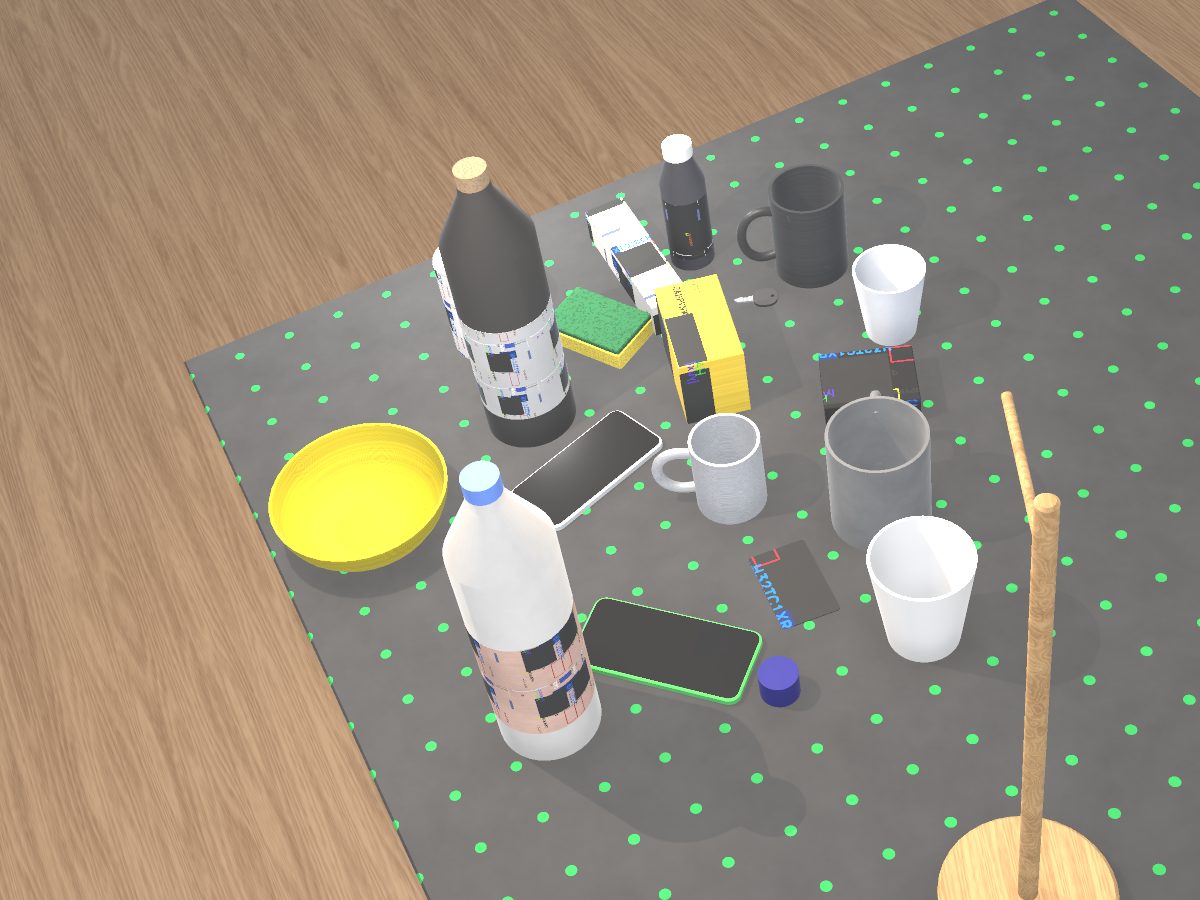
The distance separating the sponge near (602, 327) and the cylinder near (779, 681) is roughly 0.47 metres.
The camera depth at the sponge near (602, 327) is 1.83 metres.
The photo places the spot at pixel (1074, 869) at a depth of 1.37 metres.
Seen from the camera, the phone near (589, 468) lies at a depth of 1.73 metres.
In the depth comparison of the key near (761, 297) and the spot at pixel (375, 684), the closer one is the spot at pixel (375, 684).
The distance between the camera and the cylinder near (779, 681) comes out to 1.51 metres.
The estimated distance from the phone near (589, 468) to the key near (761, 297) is 0.28 metres.
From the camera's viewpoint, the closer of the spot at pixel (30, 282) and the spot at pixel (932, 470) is the spot at pixel (932, 470).
